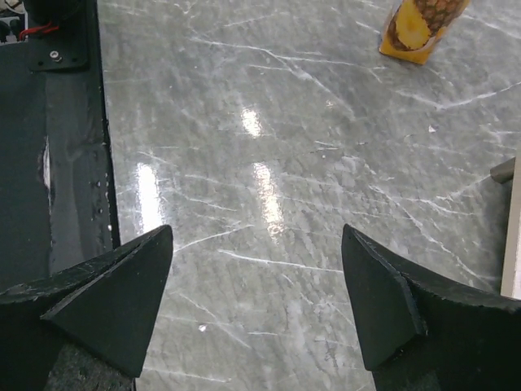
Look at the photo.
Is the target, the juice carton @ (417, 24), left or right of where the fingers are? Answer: right
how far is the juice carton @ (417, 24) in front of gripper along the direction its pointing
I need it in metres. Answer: 0.340
